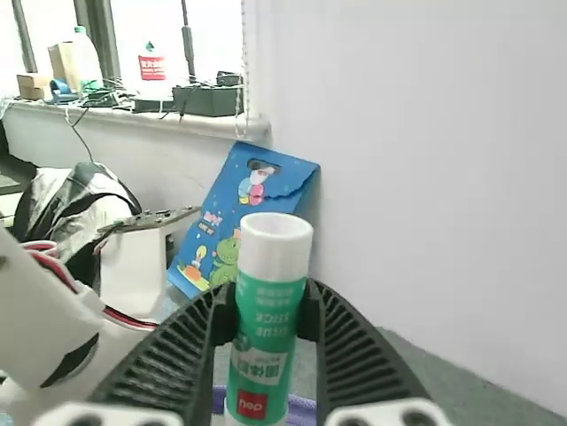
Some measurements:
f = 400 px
Farther one, the point at x=496, y=156 or the point at x=50, y=20? -> the point at x=50, y=20
how far away is the point at x=331, y=160 from the camera in this shot -> 590 mm
How far away from the viewer does the point at x=169, y=388 sit? -> 82 mm
